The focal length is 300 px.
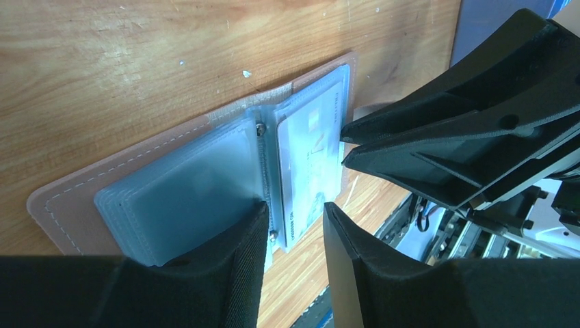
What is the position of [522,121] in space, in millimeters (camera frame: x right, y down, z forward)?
(107, -22, 138)

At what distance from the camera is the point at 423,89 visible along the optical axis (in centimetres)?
17.4

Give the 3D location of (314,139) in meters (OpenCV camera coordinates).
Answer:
(0.010, -0.015, 0.158)

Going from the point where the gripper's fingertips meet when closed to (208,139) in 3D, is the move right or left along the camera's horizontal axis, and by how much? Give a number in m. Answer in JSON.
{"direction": "left", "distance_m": 0.032}

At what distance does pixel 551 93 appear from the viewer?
0.443 ft

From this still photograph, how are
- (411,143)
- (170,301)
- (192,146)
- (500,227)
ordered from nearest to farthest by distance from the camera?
(170,301), (192,146), (411,143), (500,227)

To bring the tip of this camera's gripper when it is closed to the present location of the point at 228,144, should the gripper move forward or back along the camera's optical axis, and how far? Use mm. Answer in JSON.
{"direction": "back", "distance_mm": 33}

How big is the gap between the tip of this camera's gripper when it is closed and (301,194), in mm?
18

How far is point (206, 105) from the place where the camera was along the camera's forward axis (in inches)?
4.32

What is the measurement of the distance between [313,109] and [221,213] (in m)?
0.067

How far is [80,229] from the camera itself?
0.299 feet

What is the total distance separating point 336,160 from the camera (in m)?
0.191

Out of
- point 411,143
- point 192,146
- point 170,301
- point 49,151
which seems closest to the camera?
point 170,301

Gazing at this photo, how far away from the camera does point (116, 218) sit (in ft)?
0.310

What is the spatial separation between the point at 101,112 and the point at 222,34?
0.155 feet

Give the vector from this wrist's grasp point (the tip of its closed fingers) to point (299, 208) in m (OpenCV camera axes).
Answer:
(0.003, 0.005, 0.020)

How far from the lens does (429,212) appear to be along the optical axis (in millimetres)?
517

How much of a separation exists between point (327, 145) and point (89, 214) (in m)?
0.121

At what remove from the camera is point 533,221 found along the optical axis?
399 mm

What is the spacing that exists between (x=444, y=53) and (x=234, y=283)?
0.318 meters

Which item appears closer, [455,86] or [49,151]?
[49,151]

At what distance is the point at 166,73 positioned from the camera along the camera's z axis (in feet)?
0.307

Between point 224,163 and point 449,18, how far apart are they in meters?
0.270

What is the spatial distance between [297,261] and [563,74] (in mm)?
190

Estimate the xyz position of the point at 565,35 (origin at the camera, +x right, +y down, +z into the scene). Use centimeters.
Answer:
(13.7, -6.7, 14.8)

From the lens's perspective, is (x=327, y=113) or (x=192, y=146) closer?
(x=192, y=146)
